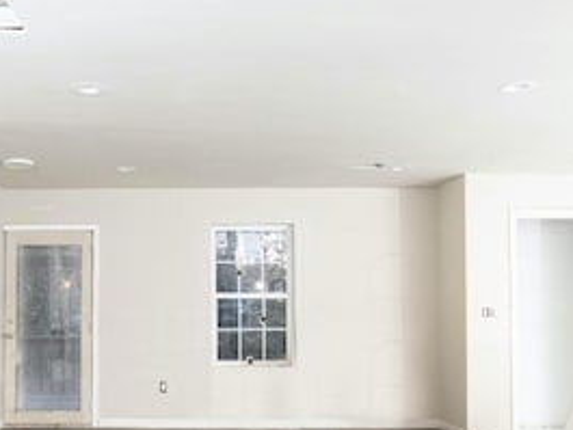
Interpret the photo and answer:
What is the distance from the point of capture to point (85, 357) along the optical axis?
20.7 ft

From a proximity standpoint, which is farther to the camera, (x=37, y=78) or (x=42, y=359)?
(x=42, y=359)

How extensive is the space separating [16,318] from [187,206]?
215cm

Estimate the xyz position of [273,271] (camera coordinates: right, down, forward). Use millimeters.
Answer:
(-166, 618, 6797)

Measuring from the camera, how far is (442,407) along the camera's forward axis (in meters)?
6.60

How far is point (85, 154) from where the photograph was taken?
201 inches

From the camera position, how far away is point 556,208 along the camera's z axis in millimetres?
6450

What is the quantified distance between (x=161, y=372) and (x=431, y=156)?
3366 millimetres

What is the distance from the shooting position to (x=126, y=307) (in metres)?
6.47

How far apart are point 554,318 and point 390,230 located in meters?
1.98

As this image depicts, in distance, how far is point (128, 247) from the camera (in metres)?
6.56

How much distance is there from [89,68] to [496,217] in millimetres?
4309

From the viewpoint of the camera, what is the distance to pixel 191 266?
6.62 meters

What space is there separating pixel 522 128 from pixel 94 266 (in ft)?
13.7

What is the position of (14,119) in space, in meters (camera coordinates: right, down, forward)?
(-1.82, -0.63, 4.12)

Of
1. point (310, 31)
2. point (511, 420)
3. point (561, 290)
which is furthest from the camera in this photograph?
point (561, 290)

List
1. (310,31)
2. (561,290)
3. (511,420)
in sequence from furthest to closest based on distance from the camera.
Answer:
(561,290) → (511,420) → (310,31)

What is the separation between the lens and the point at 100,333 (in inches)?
251

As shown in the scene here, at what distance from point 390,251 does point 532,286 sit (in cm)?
158

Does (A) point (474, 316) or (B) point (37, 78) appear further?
(A) point (474, 316)

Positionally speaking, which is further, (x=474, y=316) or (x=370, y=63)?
(x=474, y=316)

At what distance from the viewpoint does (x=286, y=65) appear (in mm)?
3399

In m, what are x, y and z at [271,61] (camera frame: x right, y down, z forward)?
(-0.10, -0.76, 3.33)
